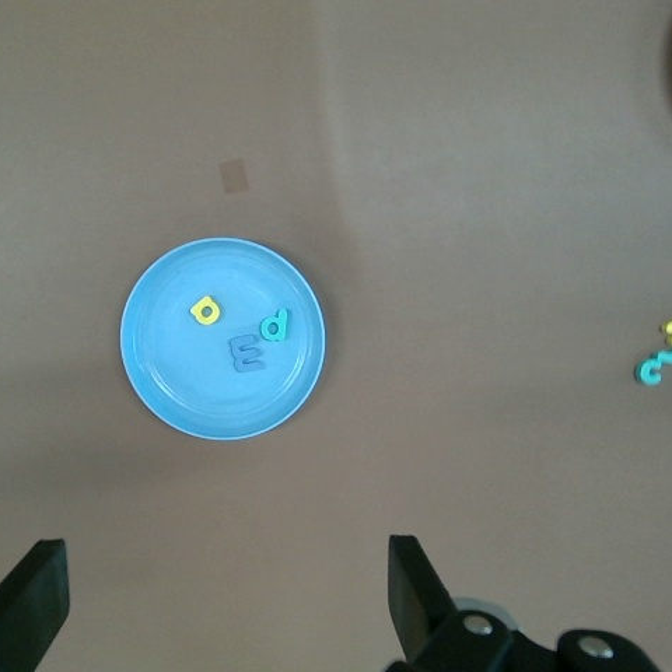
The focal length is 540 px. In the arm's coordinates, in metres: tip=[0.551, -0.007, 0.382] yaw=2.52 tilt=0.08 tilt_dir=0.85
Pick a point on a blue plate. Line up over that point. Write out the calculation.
Blue plate: at (224, 364)
Spot straight below the gripper: (257, 341)
Gap right in the image ≈ -0.033 m
Gap up in the image ≈ -0.024 m
Image right, in the arm's axes = (cos(yaw), sin(yaw)) = (cos(2.52), sin(2.52)) = (-0.813, 0.582)
Image up, in the arm's axes = (-sin(yaw), cos(yaw)) = (-0.582, -0.813)
Move = gap right × image right + gap up × image up = -0.033 × (-0.813, 0.582) + (-0.024) × (-0.582, -0.813) = (0.041, 0.000) m
Goal = tip + move = (0.551, -0.007) + (0.041, 0.000) = (0.592, -0.007) m
Length of the move = √(0.041² + 0.000²) = 0.041 m
Lined up before the move (within 0.02 m)? 0.041 ≥ 0.02, so no
